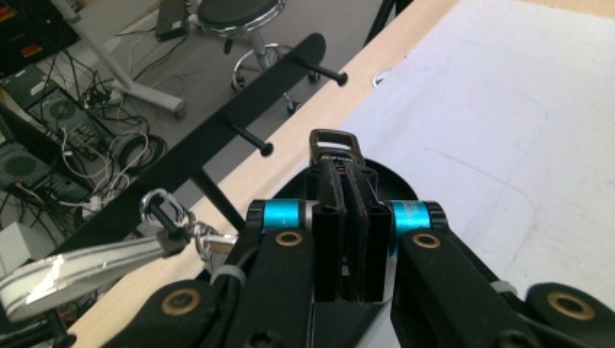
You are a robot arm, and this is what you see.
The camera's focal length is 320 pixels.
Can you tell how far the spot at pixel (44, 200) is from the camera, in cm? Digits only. 122.6
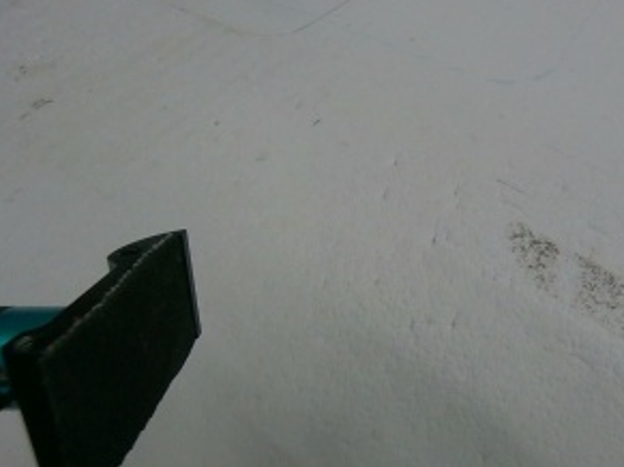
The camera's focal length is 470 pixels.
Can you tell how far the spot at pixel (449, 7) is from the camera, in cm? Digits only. 27.5
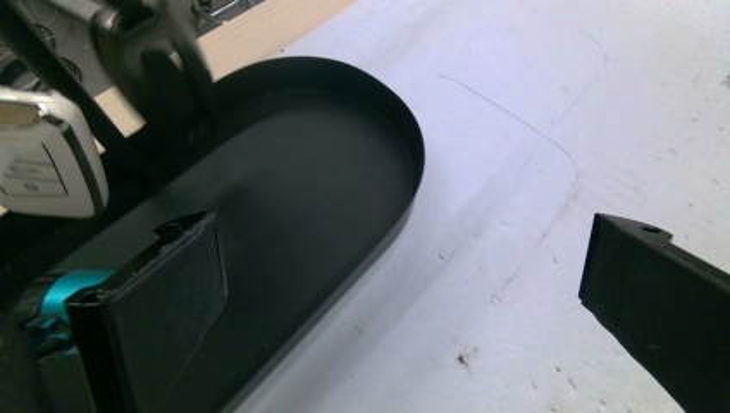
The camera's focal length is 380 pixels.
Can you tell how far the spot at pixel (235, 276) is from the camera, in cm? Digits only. 21.3
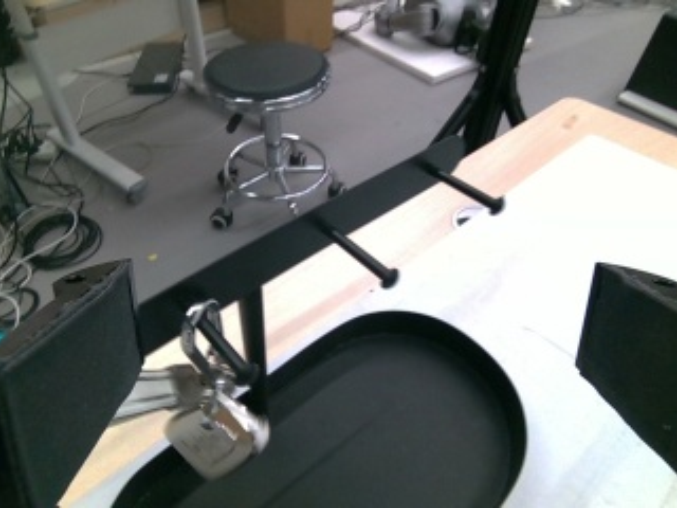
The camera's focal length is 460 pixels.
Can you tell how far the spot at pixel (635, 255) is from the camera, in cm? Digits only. 45.3
